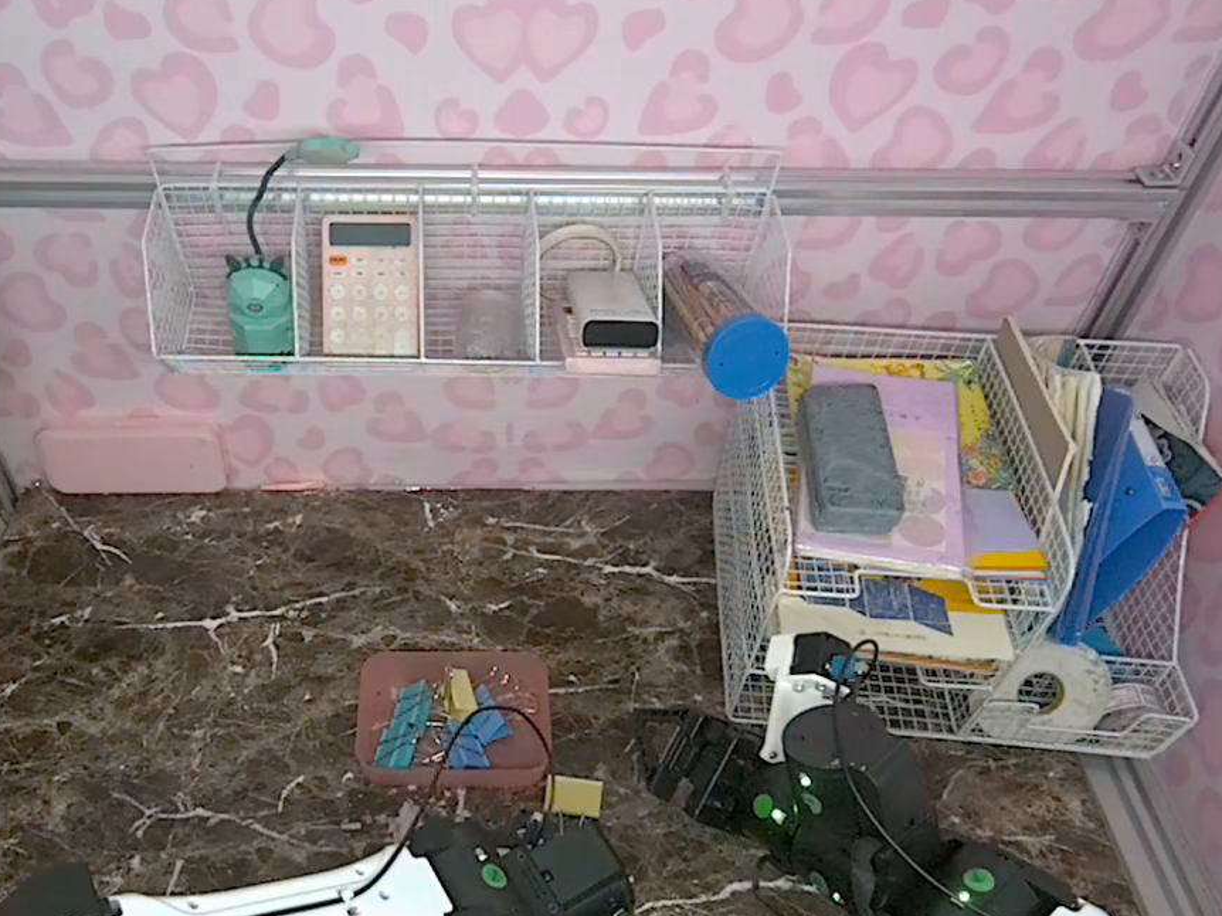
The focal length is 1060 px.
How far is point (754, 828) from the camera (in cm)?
68.0
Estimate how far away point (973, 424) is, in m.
0.99
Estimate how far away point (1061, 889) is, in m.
0.56
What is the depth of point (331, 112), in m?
0.94
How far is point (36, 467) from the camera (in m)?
1.23
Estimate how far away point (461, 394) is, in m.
1.18
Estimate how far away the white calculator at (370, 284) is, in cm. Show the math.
True span ≈ 13.1 cm
Edge pixels: (370, 211), (370, 356)
Apparent span = 356 - 211 = 145 px
Distance = focal length · true span / apparent span = 1060 · 13.1 / 145 = 95.8 cm
